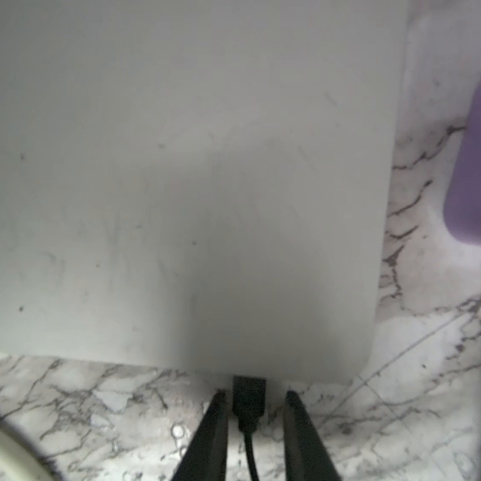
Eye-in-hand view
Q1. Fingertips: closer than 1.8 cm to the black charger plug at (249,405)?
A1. Yes

